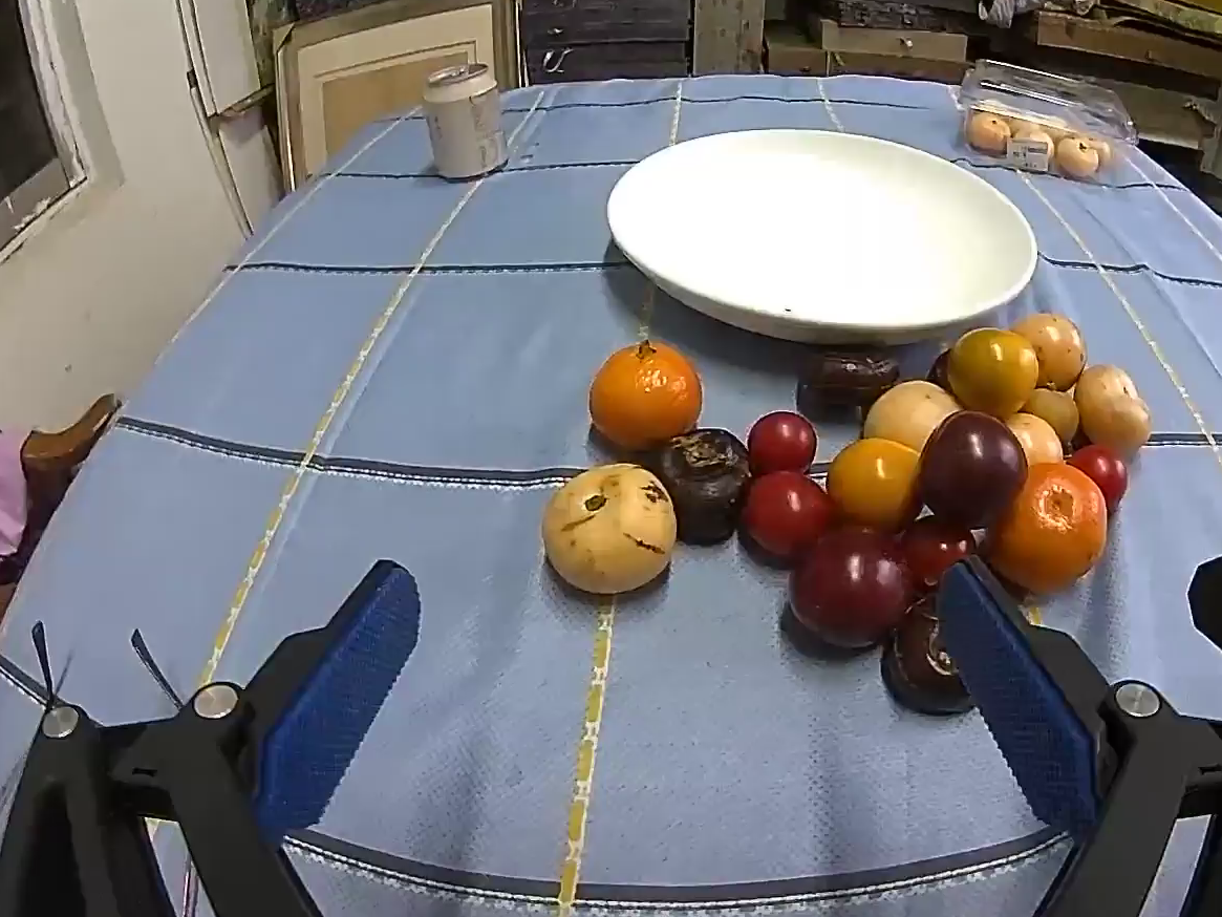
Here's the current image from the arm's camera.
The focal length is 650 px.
Q1. To avoid crossing, the arm entering from the image's left edge should take which object, the dark fruit at pixel (971,480) or the round tan-yellow fruit at pixel (611,527)? Format: JSON
A1. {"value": "the round tan-yellow fruit"}

Q2. If the round tan-yellow fruit at pixel (611,527) were moved halfway toward the dark fruit at pixel (971,480), would it then be right of the dark fruit at pixel (971,480) in the camera's view? Format: JSON
A2. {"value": "no"}

